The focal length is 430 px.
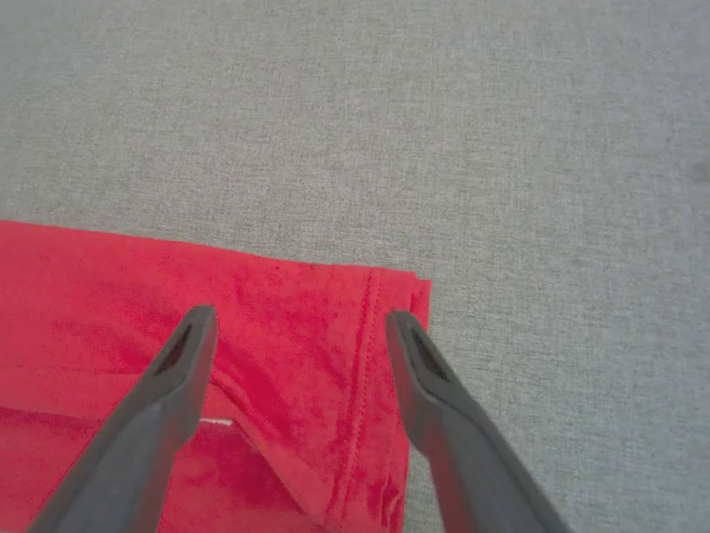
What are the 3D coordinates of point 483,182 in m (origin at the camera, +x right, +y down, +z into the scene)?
(0.058, -0.038, 0.209)

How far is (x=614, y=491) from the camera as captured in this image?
16.4cm

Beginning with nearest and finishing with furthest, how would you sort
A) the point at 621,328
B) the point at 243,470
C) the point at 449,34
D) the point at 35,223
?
the point at 243,470 < the point at 621,328 < the point at 35,223 < the point at 449,34

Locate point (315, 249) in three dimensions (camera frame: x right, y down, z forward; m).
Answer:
(-0.018, -0.007, 0.197)

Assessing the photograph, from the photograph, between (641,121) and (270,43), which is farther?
(270,43)

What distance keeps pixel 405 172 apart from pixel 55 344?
185 millimetres

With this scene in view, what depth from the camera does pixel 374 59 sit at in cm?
24.4

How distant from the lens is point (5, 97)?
24.7 centimetres

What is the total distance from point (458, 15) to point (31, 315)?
0.920ft

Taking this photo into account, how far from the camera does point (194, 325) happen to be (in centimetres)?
9.3

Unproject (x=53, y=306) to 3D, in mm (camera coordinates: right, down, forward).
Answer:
(-145, 19, 187)

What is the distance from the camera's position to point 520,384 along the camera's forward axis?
0.175m

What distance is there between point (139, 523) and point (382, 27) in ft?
0.883

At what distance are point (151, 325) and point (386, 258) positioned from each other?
11.0cm

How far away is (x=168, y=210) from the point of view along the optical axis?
0.208 meters

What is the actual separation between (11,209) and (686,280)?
323 millimetres

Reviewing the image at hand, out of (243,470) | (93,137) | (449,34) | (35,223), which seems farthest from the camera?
(449,34)

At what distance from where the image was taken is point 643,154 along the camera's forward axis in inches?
8.48

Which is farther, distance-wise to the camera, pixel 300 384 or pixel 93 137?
pixel 93 137

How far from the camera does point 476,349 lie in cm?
18.0

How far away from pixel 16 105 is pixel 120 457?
0.287 m

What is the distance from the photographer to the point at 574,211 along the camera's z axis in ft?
0.667
